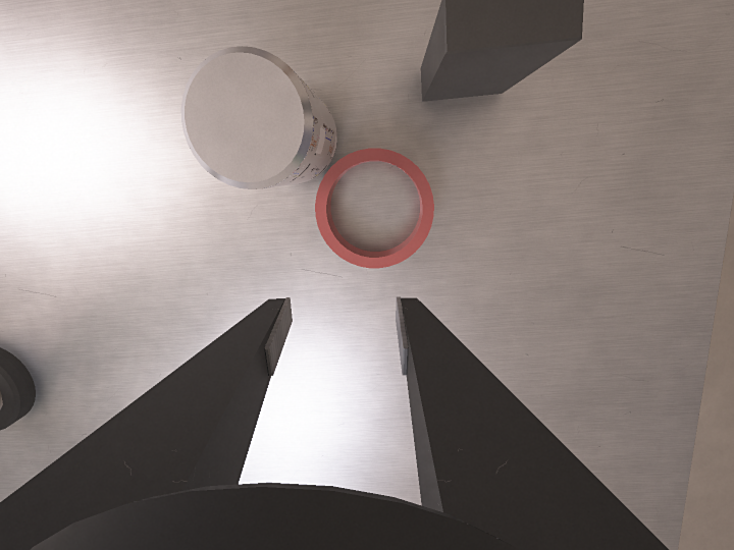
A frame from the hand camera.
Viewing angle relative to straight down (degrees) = 16
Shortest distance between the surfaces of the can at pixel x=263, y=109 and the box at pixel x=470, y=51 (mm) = 70
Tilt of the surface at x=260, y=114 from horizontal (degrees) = 0
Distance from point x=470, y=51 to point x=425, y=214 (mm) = 136
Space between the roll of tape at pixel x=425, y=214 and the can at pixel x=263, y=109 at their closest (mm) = 5
